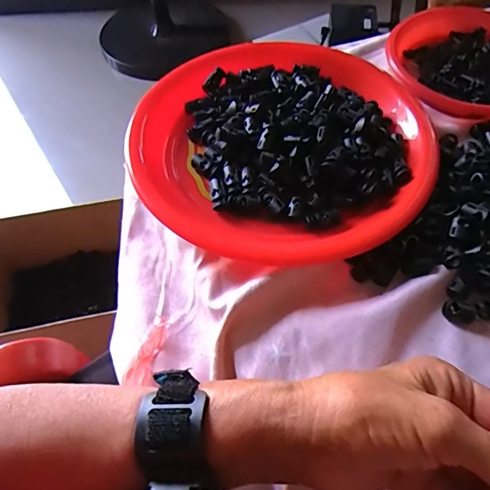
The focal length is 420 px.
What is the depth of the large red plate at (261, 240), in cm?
37.3
